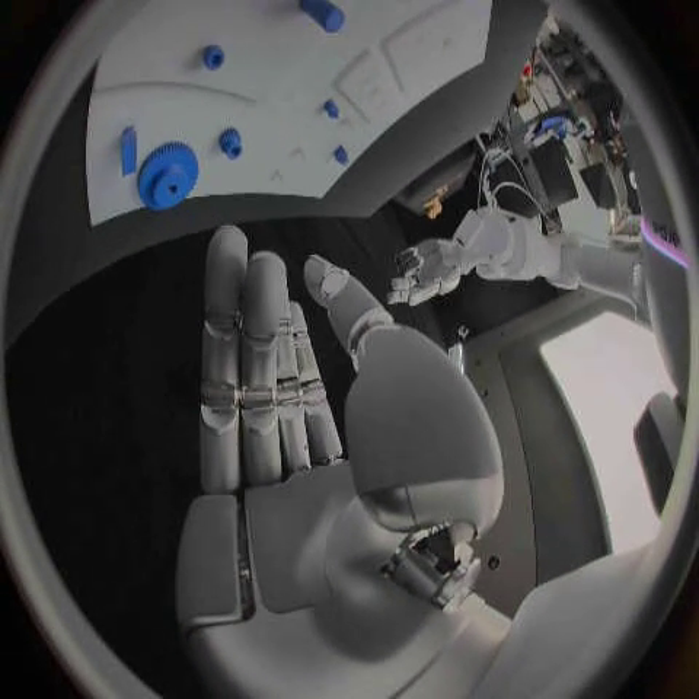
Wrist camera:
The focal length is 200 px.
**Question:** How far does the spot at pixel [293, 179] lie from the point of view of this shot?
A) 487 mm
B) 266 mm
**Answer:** B) 266 mm

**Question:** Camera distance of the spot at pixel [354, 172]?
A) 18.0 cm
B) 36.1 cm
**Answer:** B) 36.1 cm

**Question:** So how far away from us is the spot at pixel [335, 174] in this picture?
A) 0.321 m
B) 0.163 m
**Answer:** A) 0.321 m

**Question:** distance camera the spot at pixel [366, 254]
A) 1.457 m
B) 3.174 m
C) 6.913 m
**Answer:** A) 1.457 m

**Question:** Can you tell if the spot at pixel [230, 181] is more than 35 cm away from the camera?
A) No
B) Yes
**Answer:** A) No

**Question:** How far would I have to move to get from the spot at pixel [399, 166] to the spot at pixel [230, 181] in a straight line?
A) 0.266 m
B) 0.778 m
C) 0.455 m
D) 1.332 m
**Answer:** C) 0.455 m

